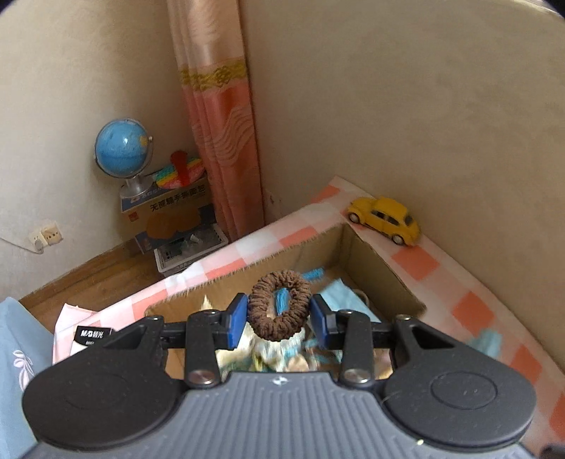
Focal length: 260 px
depth of the surface at (64, 153) relative to the open cardboard box near (374, 268), how much more
Report lengths in inches. Don't use digits. If something is missing from the image, reply "none".
Eighteen inches
Quick check: how far is the surface at (251, 367) from the surface at (407, 59) (inches)? Don't use digits.
Fifteen inches
Of the two, the surface at (345, 78) and the surface at (406, 405), which is closest to the camera?
The surface at (406, 405)
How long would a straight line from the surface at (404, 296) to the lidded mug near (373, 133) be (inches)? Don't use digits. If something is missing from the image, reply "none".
none
